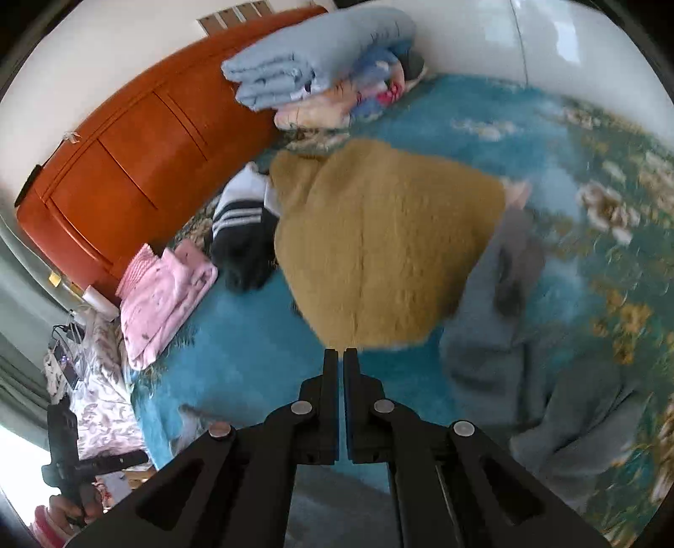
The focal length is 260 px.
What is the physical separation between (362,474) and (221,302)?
43.4 centimetres

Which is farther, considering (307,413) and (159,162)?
(159,162)

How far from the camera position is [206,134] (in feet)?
2.35

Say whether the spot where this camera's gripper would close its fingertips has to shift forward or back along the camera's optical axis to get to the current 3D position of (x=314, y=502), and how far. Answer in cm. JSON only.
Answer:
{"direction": "forward", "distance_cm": 12.3}

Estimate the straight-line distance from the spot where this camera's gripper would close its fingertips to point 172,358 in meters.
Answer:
0.54

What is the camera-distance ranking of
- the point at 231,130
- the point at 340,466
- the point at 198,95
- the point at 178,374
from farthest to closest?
the point at 231,130
the point at 198,95
the point at 178,374
the point at 340,466

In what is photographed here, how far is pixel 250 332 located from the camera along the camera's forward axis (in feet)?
1.47

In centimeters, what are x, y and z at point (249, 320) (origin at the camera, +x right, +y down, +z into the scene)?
(-16.2, 5.6, 46.3)

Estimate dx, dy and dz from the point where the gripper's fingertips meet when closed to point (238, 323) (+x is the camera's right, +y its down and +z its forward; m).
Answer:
(-0.189, 0.027, 0.342)

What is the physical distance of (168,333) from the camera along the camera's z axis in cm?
52.7

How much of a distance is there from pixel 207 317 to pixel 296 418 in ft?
1.70

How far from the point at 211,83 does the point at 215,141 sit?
236mm

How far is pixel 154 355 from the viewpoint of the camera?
0.51 m

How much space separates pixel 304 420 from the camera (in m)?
0.07

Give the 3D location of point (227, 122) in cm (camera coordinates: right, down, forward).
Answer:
(-39.6, -61.1, 73.6)

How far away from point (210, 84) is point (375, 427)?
1049 mm

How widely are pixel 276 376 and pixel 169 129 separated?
2.860ft

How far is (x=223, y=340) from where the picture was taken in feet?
1.52

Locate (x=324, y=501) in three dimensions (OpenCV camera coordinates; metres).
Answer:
(-0.014, 0.270, 0.251)

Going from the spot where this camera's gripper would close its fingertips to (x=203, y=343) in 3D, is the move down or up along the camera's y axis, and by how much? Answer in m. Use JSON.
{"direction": "down", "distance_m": 0.073}

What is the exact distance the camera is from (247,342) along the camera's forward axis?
1.442ft

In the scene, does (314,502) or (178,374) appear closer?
(314,502)

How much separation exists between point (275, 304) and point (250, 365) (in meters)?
0.12

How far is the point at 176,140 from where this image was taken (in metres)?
0.66

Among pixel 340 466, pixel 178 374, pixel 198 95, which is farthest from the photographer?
pixel 198 95

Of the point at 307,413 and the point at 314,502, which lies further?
the point at 314,502

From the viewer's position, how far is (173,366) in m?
0.48
